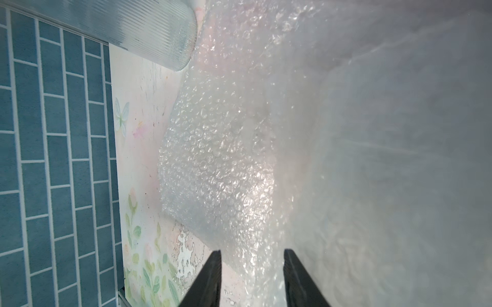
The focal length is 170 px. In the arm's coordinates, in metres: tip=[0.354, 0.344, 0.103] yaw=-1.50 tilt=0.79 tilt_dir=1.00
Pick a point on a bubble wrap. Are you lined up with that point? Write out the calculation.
Bubble wrap: pixel (364, 193)
Where the gripper would land if lowered straight down: (306, 215)
Gap right in the picture ≈ 0.045 m
Gap up in the picture ≈ 0.026 m
Picture right, in the arm's axes = (cos(yaw), sin(yaw)) = (cos(-1.50), sin(-1.50)) = (0.071, -0.997)
Picture up, in the arm's axes = (-sin(yaw), cos(yaw)) = (0.997, 0.071)
Move = gap right * picture right + gap up * picture up = 0.045 * (0.071, -0.997) + 0.026 * (0.997, 0.071) = (0.029, -0.043) m
Target = tip + move = (0.354, 0.344) + (0.029, -0.043) = (0.383, 0.301) m
Length of the move = sqrt(0.029^2 + (-0.043)^2) = 0.052 m
Lined up (within 0.02 m)? 0.052 >= 0.02, so no
